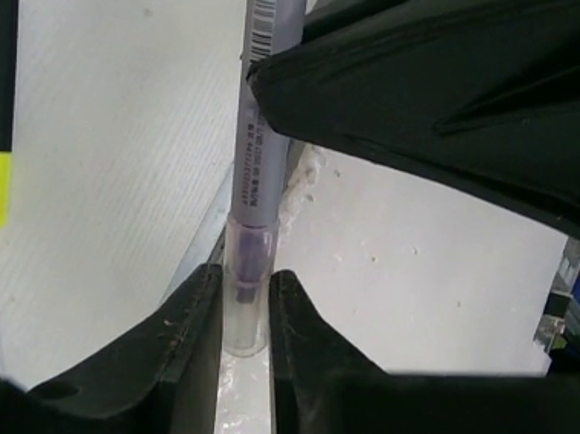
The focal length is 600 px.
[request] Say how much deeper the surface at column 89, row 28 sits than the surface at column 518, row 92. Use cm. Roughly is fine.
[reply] 16 cm
